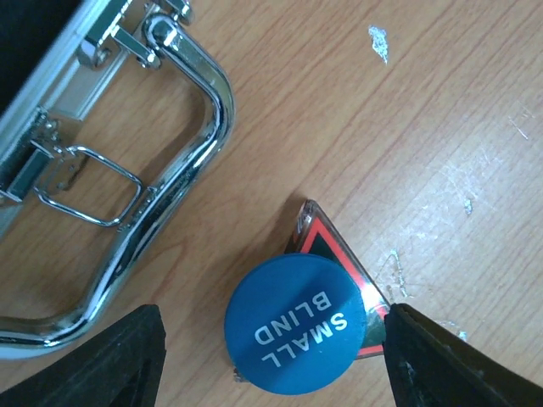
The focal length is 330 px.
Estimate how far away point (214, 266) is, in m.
0.12
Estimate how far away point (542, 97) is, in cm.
12.9
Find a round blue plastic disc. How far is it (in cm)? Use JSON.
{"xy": [294, 321], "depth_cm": 10.9}
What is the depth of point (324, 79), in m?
0.12
